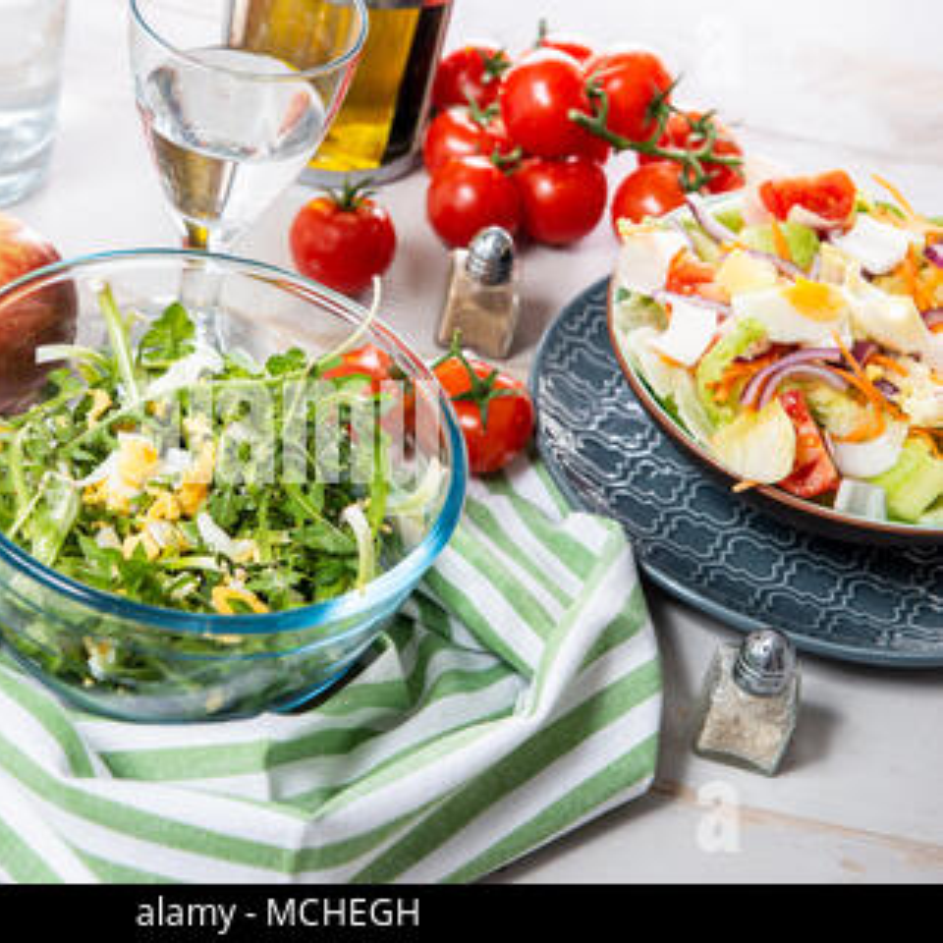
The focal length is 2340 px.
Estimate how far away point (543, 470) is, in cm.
94.1
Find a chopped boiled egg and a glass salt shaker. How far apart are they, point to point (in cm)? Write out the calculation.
Chopped boiled egg: pixel (797, 313), depth ~ 90.2 cm
Glass salt shaker: pixel (749, 702), depth ~ 83.0 cm
Gap across the image ~ 14.7 cm
Depth gap = 90.2 - 83.0 = 7.2 cm
Distance = sqrt(gap across the image**2 + depth gap**2) = sqrt(14.7**2 + 7.2**2) = 16.4 cm
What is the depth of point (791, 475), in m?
0.895
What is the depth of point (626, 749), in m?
0.824
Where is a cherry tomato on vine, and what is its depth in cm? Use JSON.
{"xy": [487, 411], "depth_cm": 91.9}
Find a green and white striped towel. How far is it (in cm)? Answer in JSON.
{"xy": [216, 794], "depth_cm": 77.4}
